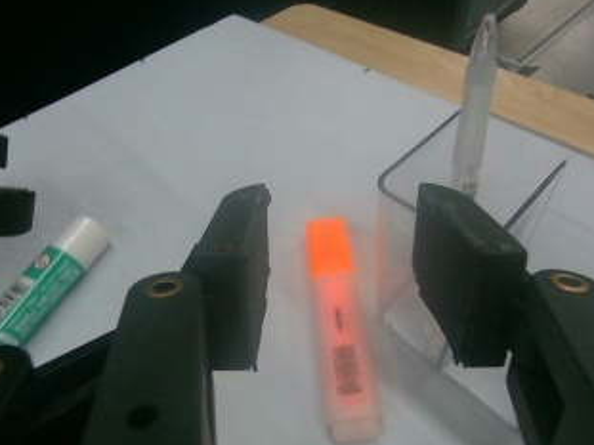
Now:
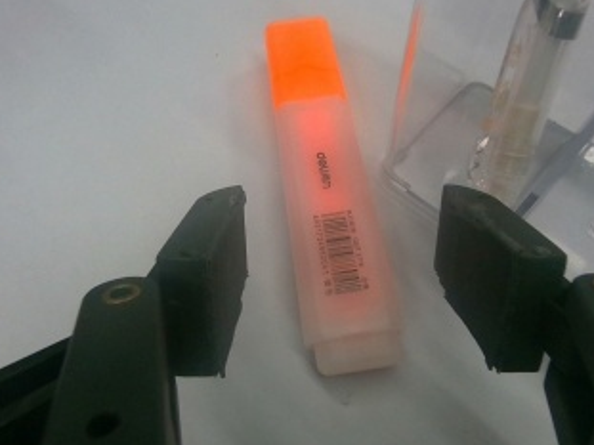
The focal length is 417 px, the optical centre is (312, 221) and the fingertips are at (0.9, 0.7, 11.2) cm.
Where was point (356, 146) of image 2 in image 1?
[359, 303]
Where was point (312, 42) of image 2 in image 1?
[334, 236]
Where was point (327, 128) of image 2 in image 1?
[342, 292]
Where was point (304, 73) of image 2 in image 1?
[329, 255]
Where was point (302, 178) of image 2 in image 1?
[326, 324]
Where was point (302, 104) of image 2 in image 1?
[328, 275]
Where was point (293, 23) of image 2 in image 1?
[323, 223]
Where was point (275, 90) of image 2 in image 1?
[312, 265]
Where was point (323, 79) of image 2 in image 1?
[340, 259]
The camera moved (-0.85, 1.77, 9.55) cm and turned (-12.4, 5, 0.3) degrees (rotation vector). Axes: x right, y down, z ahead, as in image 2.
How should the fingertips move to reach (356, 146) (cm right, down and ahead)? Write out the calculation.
Match in image 1: (359, 303)
Lens distortion: small
With the camera's turn undone = (359, 303) rotated by (12.4, -5, -0.3) degrees = (322, 211)
Disparity in y = 211 - 146 = 65 px
Pixels from centre = 211 - 221 = -10 px
Depth = (focal length * move down - pixels from centre * move ahead) / disparity = (417 * 1.77 - (-10) * 9.55) / 65 = (738.09 - (-95.5)) / 65 = 833.59 / 65 = 12.8 cm
Right of the camera = (x - centre x) * depth / focal length = (356 - 312) * 12.8 / 417 = 1.4 cm
Down from the camera = (y - centre y) * depth / focal length = (146 - 221) * 12.8 / 417 = -2.3 cm
From the fingertips = (right, down, depth) - fingertips = (1.4, -2.3, 12.8) - (0.9, 0.7, 11.2) = (0.5, -3.0, 1.6) cm
Between the fingers? no
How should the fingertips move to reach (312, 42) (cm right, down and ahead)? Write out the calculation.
Match in image 1: (334, 236)
Lens distortion: small
With the camera's turn undone = (334, 236) rotated by (12.4, -5, -0.3) degrees = (297, 145)
Disparity in y = 145 - 42 = 103 px
Pixels from centre = 145 - 221 = -76 px
Depth = (focal length * move down - pixels from centre * move ahead) / disparity = (417 * 1.77 - (-76) * 9.55) / 103 = (738.09 - (-725.8)) / 103 = 1463.89 / 103 = 14.2 cm
Right of the camera = (x - centre x) * depth / focal length = (312 - 312) * 14.2 / 417 = 0.0 cm
Down from the camera = (y - centre y) * depth / focal length = (42 - 221) * 14.2 / 417 = -6.1 cm
From the fingertips = (right, down, depth) - fingertips = (0.0, -6.1, 14.2) - (0.9, 0.7, 11.2) = (-0.9, -6.8, 3.0) cm
Between the fingers? no
